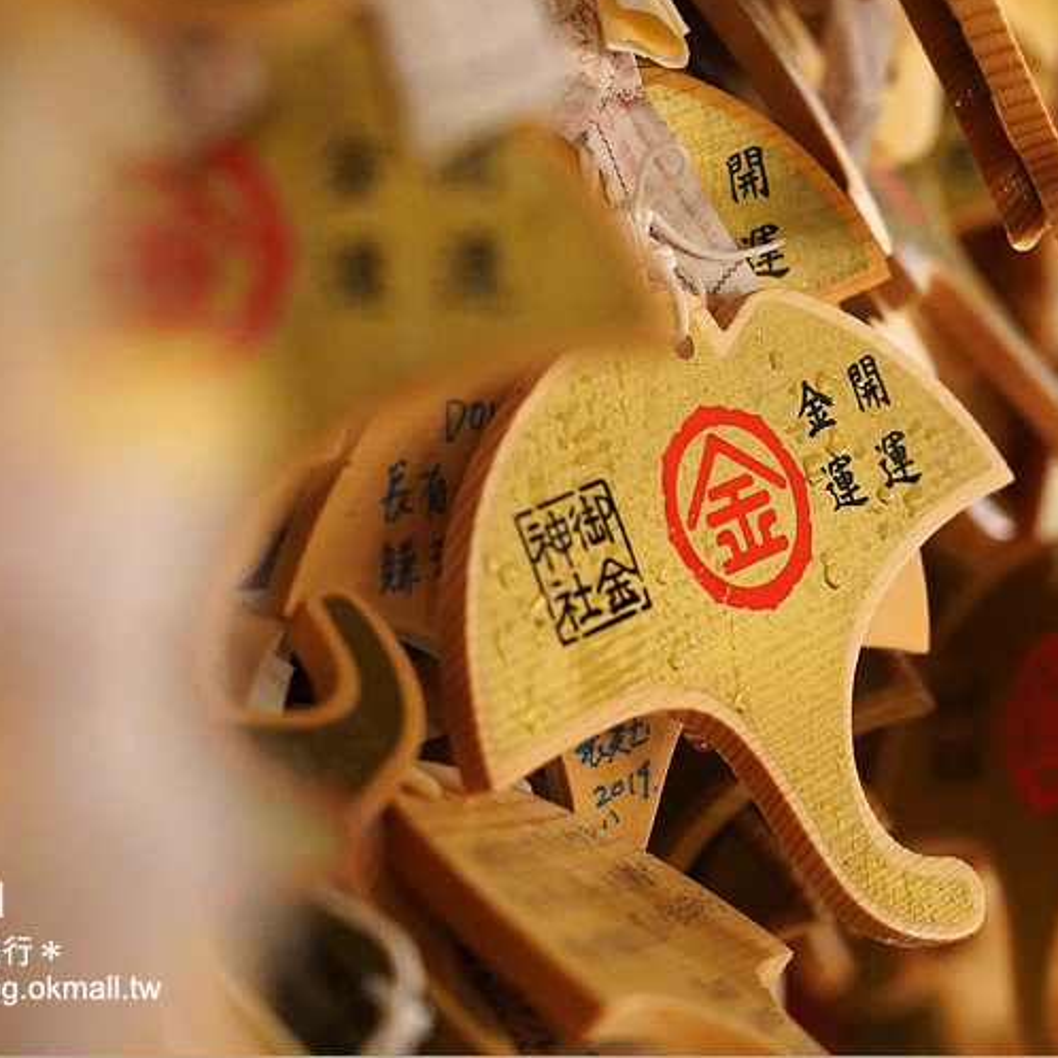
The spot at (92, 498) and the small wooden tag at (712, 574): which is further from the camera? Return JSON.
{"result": "small wooden tag at (712, 574)"}
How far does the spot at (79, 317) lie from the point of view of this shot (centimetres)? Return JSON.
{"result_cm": 23.5}
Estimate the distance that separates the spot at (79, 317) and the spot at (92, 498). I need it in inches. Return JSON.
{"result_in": 0.9}
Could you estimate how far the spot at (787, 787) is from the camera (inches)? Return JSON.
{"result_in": 11.6}
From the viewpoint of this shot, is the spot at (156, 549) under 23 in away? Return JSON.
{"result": true}
